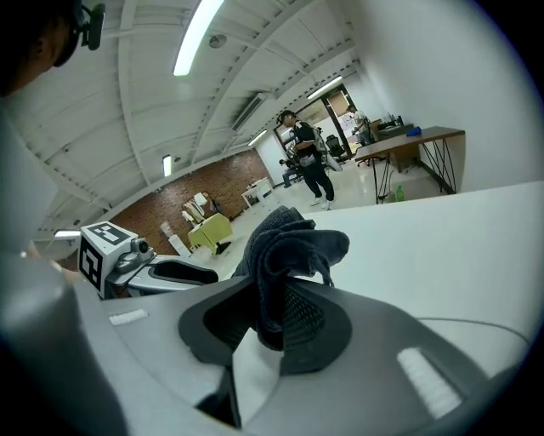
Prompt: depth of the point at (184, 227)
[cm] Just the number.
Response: 385.1

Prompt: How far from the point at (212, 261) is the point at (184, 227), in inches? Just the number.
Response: 88.1

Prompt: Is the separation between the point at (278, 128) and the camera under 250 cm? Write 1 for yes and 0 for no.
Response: 0

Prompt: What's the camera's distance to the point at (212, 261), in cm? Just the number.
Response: 246.0

